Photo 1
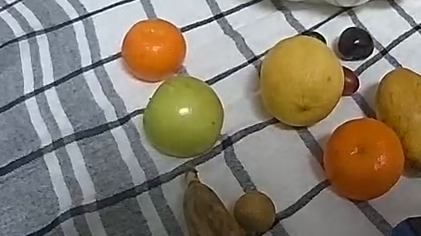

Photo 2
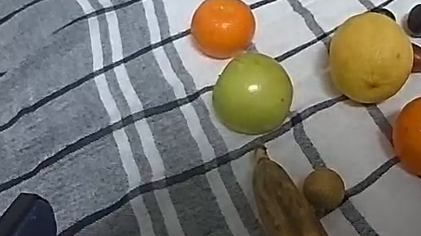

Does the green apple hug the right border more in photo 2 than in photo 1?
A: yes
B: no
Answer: A: yes
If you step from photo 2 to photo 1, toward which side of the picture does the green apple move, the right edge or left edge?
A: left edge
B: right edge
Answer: A: left edge
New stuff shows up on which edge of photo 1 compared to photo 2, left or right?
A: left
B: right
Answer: B: right
